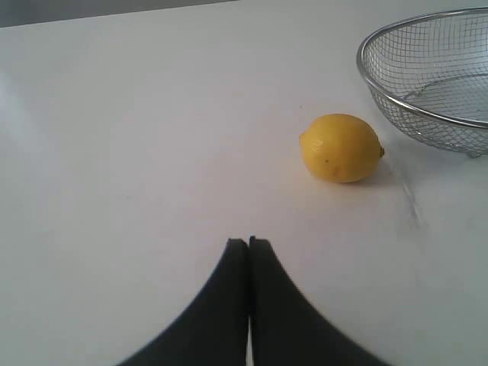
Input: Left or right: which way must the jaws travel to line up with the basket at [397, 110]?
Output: Right.
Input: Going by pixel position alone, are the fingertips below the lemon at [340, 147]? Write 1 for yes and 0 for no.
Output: 1.
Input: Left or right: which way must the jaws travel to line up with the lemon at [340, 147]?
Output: Right.
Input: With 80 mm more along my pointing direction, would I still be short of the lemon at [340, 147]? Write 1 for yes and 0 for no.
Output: 1
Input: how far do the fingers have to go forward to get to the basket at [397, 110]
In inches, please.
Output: 7.9 in.
